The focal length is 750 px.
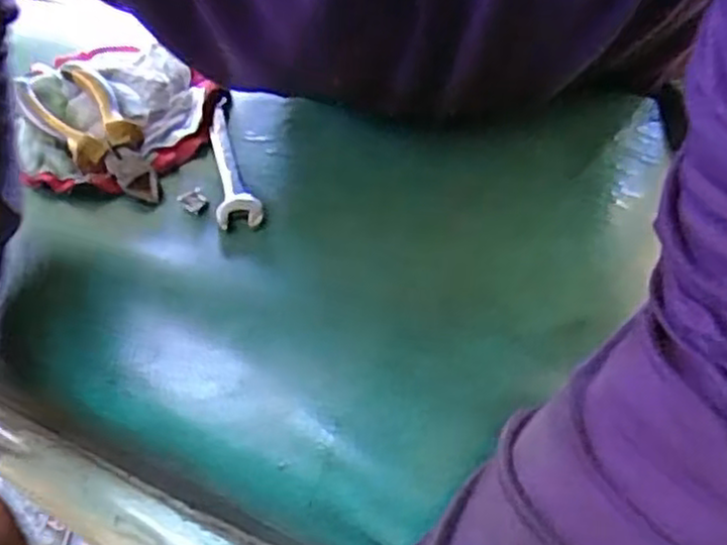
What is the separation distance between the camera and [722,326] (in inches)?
8.99

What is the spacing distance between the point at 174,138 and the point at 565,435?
0.322m

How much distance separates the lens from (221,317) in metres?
0.358

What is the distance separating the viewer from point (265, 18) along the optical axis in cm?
28.7

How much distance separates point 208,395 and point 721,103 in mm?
237

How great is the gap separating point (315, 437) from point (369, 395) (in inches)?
1.17

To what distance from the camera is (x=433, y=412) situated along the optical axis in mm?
323

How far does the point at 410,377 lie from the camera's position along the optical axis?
0.332m

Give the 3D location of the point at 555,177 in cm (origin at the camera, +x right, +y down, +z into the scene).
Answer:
(10.7, -5.3, 42.0)

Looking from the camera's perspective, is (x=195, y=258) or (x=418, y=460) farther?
(x=195, y=258)

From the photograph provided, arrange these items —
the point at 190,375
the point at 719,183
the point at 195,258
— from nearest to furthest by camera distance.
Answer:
1. the point at 719,183
2. the point at 190,375
3. the point at 195,258

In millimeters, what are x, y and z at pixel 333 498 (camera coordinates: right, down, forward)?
(-13, 95, 313)

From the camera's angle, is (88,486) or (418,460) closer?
(418,460)

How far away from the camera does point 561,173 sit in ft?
1.382

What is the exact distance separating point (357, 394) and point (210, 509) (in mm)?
122

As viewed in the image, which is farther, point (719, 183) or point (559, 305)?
point (559, 305)

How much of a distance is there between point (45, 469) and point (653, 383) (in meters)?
0.306

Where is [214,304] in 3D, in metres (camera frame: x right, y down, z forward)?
(-0.074, 0.016, 0.365)

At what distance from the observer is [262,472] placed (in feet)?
1.055

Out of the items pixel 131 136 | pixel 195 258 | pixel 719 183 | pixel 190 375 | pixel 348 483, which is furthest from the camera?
pixel 131 136

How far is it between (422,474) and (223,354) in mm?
106

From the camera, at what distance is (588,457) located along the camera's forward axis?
246 mm

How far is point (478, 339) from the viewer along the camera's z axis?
1.139ft
